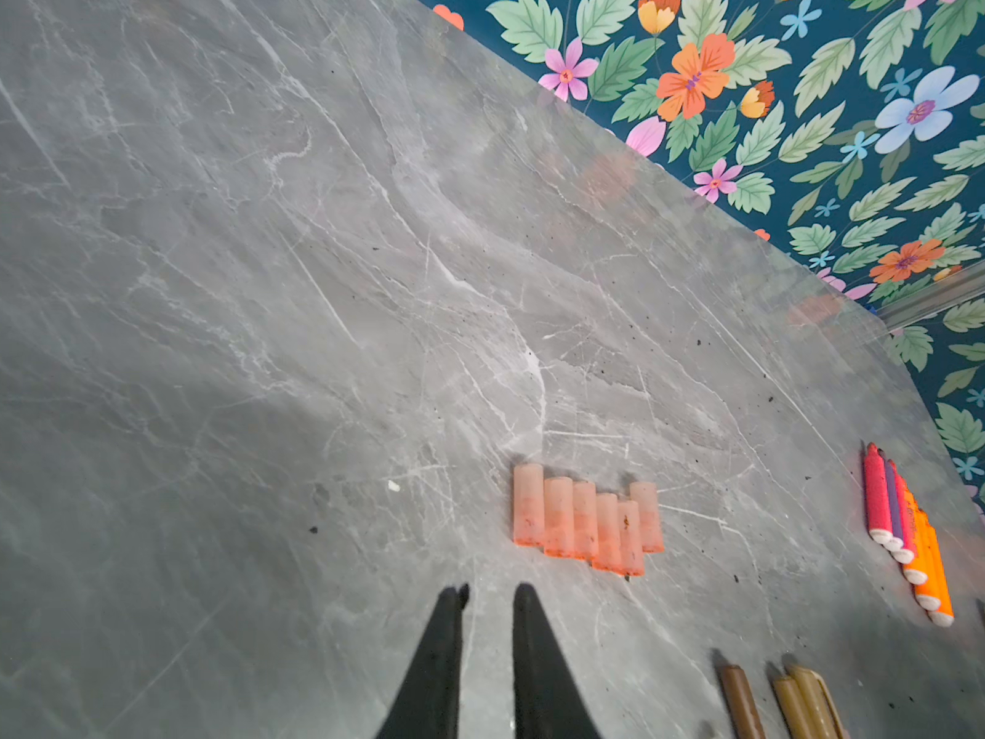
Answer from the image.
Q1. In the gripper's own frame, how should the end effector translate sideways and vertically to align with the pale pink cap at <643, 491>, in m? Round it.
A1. 0.09 meters to the right, 0.08 meters down

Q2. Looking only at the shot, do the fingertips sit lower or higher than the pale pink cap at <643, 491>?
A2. lower

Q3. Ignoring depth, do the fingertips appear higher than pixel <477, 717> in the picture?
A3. yes

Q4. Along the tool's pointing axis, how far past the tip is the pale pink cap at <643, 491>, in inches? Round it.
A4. 5 inches

